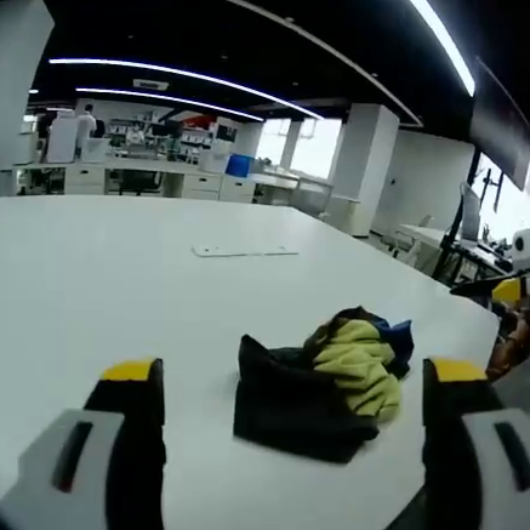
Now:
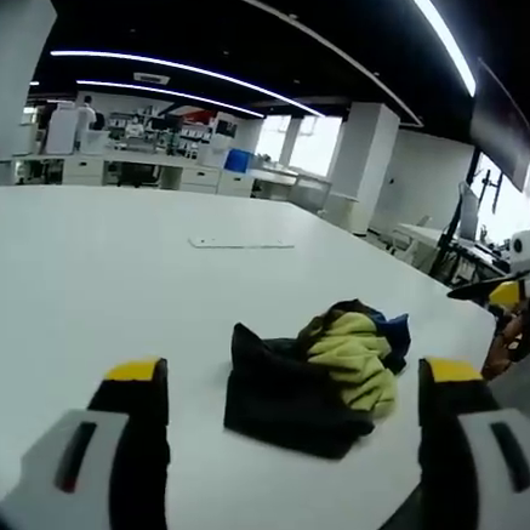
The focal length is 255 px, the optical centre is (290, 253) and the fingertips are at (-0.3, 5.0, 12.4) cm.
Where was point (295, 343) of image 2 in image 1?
[301, 352]
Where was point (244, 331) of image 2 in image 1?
[251, 342]
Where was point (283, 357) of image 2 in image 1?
[289, 366]
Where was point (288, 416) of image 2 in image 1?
[295, 423]
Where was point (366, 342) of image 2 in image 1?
[370, 349]
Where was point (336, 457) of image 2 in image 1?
[342, 462]
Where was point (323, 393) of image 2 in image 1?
[328, 400]
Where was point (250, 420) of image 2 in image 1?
[258, 428]
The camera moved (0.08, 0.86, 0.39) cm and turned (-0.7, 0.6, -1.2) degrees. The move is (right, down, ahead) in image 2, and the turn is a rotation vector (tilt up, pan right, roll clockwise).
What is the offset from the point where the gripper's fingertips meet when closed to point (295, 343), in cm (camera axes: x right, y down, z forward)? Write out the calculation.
Same point in image 1: (301, 352)
Lens distortion: small
With the camera's turn undone = (301, 352) rotated by (0.7, -0.6, 1.2) degrees = (296, 349)
Disparity in y = 349 − 343 = 6 px, too small to triangulate
Estimated depth ≈ 27.3 cm
Right of the camera ≈ 0.6 cm
Down from the camera ≈ 10.0 cm
From the fingertips = (right, down, depth) − fingertips = (0.6, 10.0, 27.3) − (-0.3, 5.0, 12.4) = (0.9, 5.0, 14.9) cm
Between the fingers? no
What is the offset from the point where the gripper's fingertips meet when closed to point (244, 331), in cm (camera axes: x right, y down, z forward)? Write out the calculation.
Same point in image 1: (251, 342)
Lens distortion: small
With the camera's turn undone = (251, 342) rotated by (0.7, -0.6, 1.2) degrees = (247, 338)
Disparity in y = 338 − 331 = 7 px, too small to triangulate
Estimated depth ≈ 26.0 cm
Right of the camera ≈ -4.9 cm
Down from the camera ≈ 8.3 cm
From the fingertips = (right, down, depth) − fingertips = (-4.9, 8.3, 26.0) − (-0.3, 5.0, 12.4) = (-4.6, 3.3, 13.6) cm
Between the fingers? no
